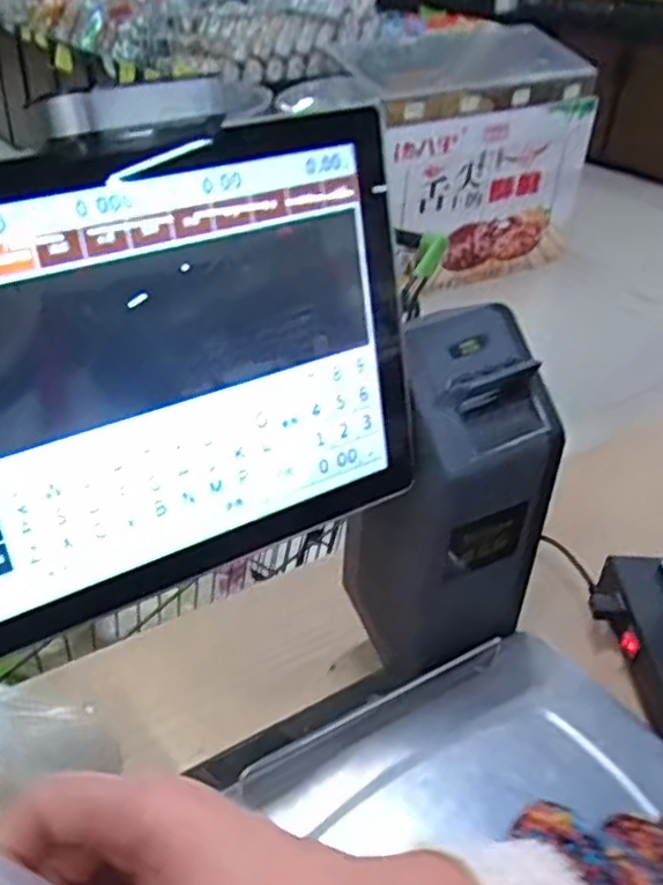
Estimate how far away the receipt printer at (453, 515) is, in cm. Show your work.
Opposite edges: (506, 305), (402, 682)
True span: about 33.2 cm
Span in pixels = sqrt((506 - 402)^2 + (682 - 305)^2) = 391 px
Focal length: about 760 px
Distance from the camera = focal length * true span / span in pixels = 760 * 33.2 / 391 = 64.5 cm
